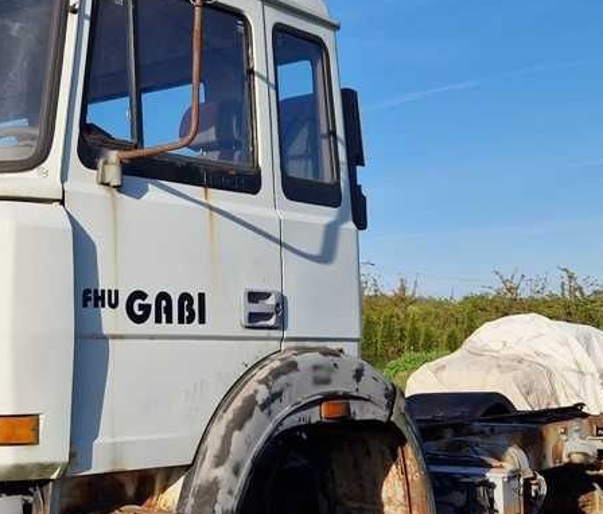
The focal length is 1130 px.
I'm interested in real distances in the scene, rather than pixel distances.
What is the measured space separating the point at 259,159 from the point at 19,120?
0.98 metres

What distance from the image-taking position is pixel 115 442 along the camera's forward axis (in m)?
3.22

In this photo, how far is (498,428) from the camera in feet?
19.8

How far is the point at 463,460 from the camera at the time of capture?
5273 mm

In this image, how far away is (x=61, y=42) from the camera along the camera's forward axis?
3.30 meters

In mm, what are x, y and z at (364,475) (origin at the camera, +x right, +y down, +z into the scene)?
(241, 842, 4356)

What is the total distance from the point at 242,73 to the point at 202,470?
1.44 m

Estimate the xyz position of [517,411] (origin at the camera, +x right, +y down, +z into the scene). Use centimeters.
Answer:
(132, 95, 704)

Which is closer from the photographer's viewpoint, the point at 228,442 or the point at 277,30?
the point at 228,442

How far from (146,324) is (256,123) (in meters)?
0.95

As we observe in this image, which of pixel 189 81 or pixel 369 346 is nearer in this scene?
pixel 189 81

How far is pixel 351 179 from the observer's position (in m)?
4.52

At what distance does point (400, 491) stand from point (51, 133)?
1.94 m

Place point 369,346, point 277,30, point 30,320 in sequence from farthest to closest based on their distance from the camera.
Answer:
1. point 369,346
2. point 277,30
3. point 30,320

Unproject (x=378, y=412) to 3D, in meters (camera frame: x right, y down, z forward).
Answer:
(0.27, 0.55, 4.03)

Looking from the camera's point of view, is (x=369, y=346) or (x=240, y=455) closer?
(x=240, y=455)

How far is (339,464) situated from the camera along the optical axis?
14.5ft

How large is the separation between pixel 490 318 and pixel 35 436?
1828cm

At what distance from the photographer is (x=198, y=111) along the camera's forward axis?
3.39 metres

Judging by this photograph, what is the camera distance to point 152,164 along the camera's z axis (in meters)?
3.50

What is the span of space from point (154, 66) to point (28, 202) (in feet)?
2.57

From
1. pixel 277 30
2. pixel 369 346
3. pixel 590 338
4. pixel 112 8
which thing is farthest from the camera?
pixel 369 346

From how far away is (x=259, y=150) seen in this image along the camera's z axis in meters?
3.96
